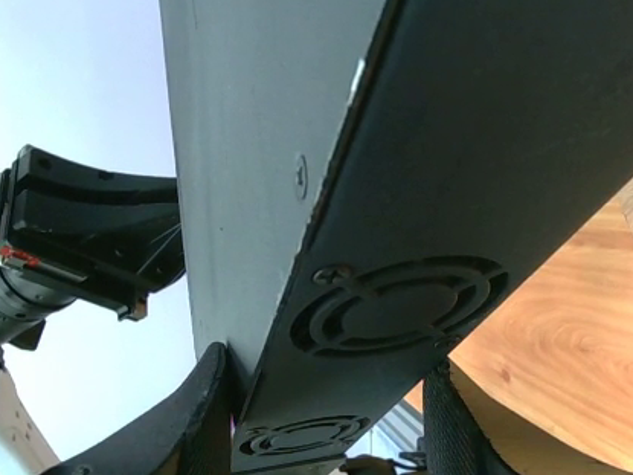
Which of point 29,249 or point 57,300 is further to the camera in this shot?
point 57,300

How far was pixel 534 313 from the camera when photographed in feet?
1.76

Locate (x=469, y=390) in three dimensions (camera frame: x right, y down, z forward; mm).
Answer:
(28, 28, 104)

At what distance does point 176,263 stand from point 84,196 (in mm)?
65

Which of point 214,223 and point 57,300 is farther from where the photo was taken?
point 57,300

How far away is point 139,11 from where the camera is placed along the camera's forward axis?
85.8cm

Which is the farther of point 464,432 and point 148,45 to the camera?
point 148,45

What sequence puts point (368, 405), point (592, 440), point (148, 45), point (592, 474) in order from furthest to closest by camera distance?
1. point (148, 45)
2. point (592, 440)
3. point (368, 405)
4. point (592, 474)

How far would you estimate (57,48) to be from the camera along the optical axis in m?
0.84

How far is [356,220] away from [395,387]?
0.247ft

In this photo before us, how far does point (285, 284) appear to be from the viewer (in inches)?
3.22

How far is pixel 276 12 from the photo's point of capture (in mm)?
79

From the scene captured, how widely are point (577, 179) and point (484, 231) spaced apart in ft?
0.04

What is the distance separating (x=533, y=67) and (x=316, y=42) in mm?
23

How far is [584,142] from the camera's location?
0.209ft

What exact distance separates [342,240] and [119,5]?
2.908 feet

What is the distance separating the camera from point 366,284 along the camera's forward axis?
0.08 m

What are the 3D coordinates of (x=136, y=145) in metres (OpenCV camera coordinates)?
(-0.257, -0.130, 0.869)

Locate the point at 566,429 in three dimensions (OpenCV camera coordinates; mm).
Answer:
(218, 167, 493)

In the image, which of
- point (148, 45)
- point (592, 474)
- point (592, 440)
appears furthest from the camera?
point (148, 45)

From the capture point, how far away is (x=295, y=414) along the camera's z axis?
0.14m

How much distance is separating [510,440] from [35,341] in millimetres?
406

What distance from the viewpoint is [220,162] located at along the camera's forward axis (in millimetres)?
132
